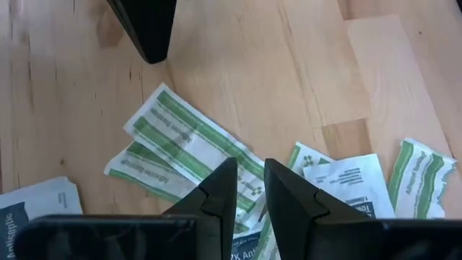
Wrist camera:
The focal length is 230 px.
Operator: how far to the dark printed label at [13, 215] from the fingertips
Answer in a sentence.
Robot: The gap from the gripper tips to the dark printed label at [13, 215] is around 0.123 m.
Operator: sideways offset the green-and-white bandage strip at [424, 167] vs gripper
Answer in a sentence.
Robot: Centering the tool tip on the green-and-white bandage strip at [424, 167] calls for a sideways translation of 0.109 m right.
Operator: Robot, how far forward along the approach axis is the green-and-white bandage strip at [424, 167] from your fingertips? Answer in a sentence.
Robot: Counting only the direction the gripper points, the green-and-white bandage strip at [424, 167] is ahead of the jaw tips by 0.031 m.
